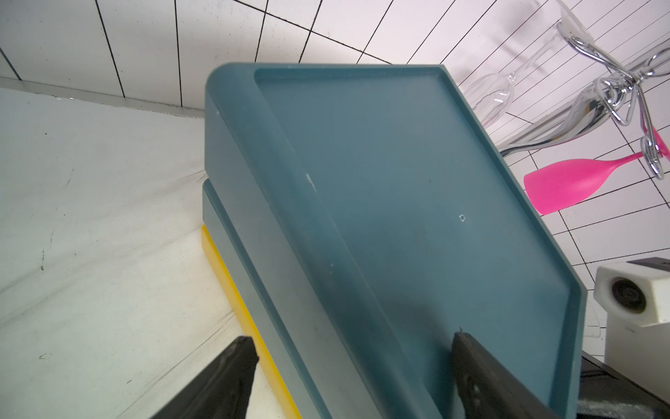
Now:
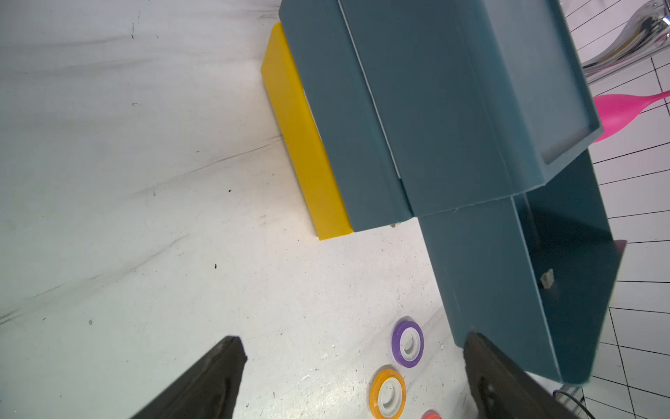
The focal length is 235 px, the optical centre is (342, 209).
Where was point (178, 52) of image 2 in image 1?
[102, 261]
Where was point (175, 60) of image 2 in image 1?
[99, 274]
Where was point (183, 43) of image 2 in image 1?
[108, 248]
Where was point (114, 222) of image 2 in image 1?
out of view
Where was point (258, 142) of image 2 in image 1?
[207, 330]
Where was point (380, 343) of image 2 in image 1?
out of view
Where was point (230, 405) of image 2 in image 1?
on the gripper
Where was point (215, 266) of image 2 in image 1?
out of view
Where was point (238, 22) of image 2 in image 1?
[176, 194]
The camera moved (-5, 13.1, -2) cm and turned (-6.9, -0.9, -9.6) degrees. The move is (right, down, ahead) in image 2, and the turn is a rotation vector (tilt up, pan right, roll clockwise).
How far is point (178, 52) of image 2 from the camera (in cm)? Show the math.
In image 1: (102, 261)
Lens distortion: small, but non-square pixels can throw off triangulation
Depth ~ 23.7 cm
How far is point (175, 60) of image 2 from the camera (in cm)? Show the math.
In image 1: (99, 274)
Lens distortion: small, but non-square pixels can throw off triangulation
Depth ~ 23.4 cm
